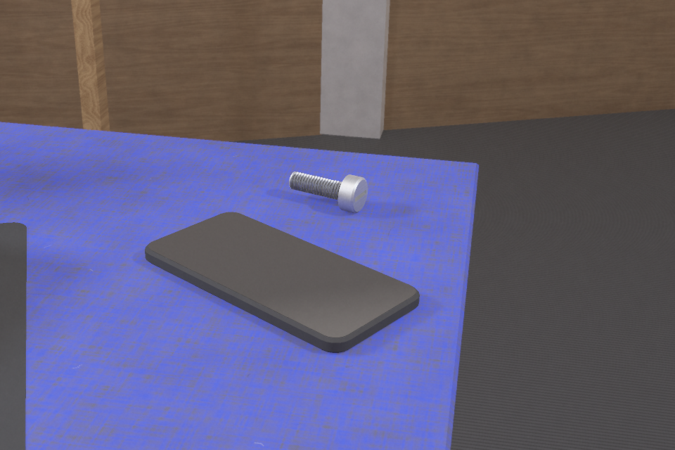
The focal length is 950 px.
<question>How far does pixel (341,124) lie from the point of view of this shot? (Unit: centimetres)</question>
<answer>Roughly 323.7cm</answer>
<question>Which is closer: pixel (104,27), the bolt at pixel (341,192)?</question>
<answer>The bolt at pixel (341,192)</answer>
<question>What's the depth of the phone at pixel (285,280) in this frame? (Unit: centimetres)</question>
<answer>Roughly 49.1cm</answer>
<question>What's the range from the camera to pixel (236,238)? (Unit: centimetres)</question>
<answer>Roughly 53.4cm</answer>
<question>Distance of pixel (280,251) from the lens? (Unit: centimetres)</question>
<answer>Roughly 52.1cm</answer>
<question>How far from the camera would you say pixel (405,187) is? (Unit: centimetres)</question>
<answer>Roughly 62.8cm</answer>
<question>What is the depth value of pixel (313,50)? (Unit: centimetres)</question>
<answer>Roughly 313.4cm</answer>
